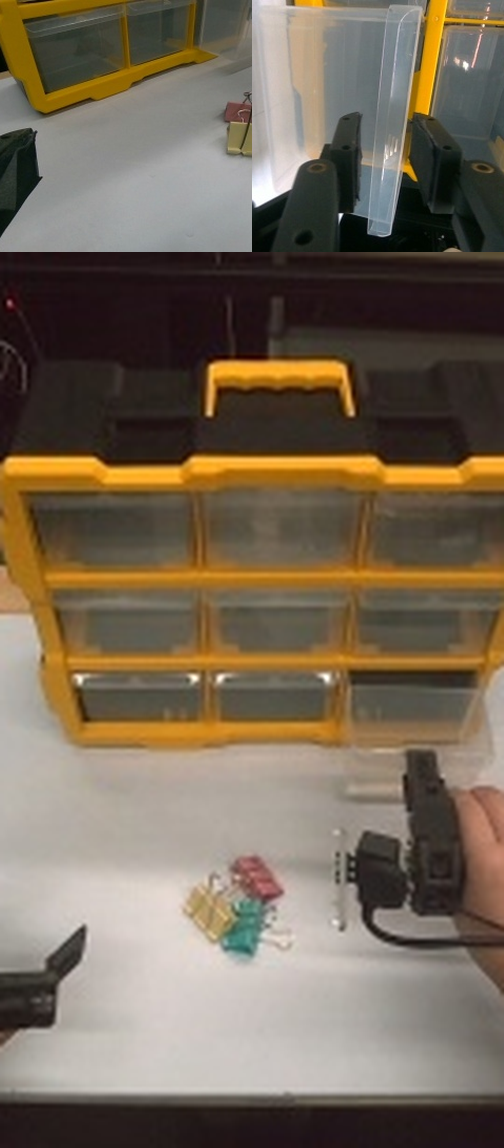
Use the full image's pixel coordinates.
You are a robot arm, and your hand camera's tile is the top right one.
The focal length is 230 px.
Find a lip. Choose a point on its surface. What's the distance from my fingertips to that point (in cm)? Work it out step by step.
Where the fingertips would meet: at (385, 139), depth: about 11.2 cm
Lip: at (392, 131), depth: about 10.0 cm
Forward = object depth - fingertip depth = 10.0 - 11.2 = -1.2 cm
Right of the fingertips: about 0.2 cm
Down from the fingertips: about -0.4 cm
Distance = sqrt(forward^2 + right^2 + down^2) = sqrt((-1.2)^2 + 0.2^2 + (-0.4)^2) = 1.3 cm
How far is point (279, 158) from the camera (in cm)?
20.2
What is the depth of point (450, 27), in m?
0.181
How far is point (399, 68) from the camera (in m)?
0.090
